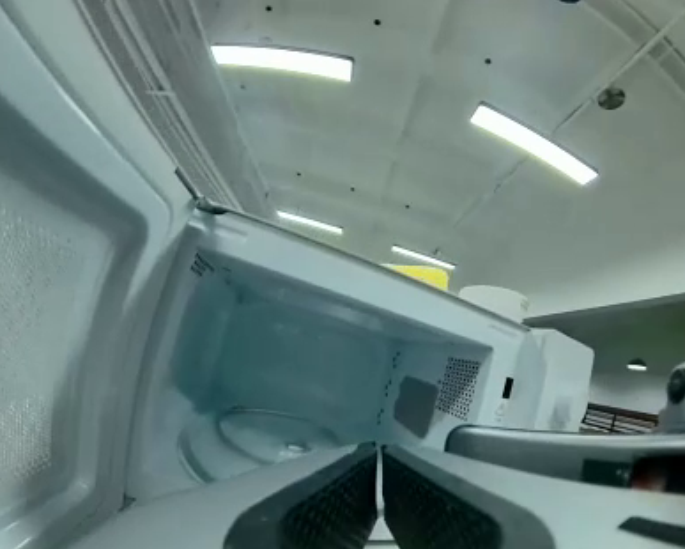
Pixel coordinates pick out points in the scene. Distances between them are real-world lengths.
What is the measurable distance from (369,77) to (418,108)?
658mm

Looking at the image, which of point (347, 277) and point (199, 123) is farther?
point (199, 123)

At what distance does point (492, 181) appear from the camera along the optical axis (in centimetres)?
328.7

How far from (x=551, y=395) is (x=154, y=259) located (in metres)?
0.347

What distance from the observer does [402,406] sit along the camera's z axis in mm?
358

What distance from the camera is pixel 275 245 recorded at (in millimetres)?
203

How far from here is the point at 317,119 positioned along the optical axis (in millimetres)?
3462

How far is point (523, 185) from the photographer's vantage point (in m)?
3.059

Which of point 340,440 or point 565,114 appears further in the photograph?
point 565,114

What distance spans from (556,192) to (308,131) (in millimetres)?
3546

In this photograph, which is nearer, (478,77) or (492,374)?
(492,374)

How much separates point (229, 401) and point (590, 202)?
167.82 inches

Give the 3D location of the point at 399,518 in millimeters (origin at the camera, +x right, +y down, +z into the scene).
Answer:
(19, 92, 75)

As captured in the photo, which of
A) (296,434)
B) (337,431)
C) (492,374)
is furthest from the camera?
(337,431)

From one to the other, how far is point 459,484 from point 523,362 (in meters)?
0.233

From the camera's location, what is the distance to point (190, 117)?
10.123 ft

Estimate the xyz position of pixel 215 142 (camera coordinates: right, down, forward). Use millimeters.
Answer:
(-1915, -1975, 3731)

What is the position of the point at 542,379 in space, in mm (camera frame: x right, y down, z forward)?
(193, 100, 202)

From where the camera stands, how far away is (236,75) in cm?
302.0

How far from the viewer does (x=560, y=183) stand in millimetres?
2710

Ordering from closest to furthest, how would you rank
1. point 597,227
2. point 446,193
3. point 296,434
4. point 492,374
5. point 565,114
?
point 492,374, point 296,434, point 565,114, point 597,227, point 446,193

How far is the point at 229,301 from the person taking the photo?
380 mm

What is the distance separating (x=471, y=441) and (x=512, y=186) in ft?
13.200
